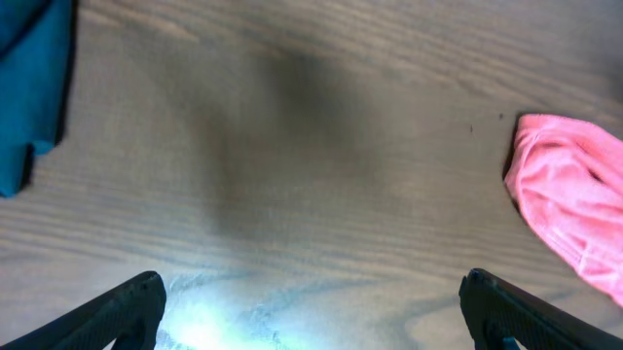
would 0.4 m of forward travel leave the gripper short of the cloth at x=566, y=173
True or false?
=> False.
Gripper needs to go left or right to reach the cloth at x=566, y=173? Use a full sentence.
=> To bring the tool in line with the cloth at x=566, y=173, nudge it right.
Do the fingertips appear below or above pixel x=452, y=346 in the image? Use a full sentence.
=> The fingertips appear above pixel x=452, y=346 in the image.
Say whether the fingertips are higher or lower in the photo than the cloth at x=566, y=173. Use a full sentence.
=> In the photo, the fingertips appear lower than the cloth at x=566, y=173.
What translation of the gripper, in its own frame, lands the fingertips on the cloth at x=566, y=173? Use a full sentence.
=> The hand-frame displacement from the fingertips to the cloth at x=566, y=173 is 0.245 m to the right, 0.060 m down and 0.204 m forward.
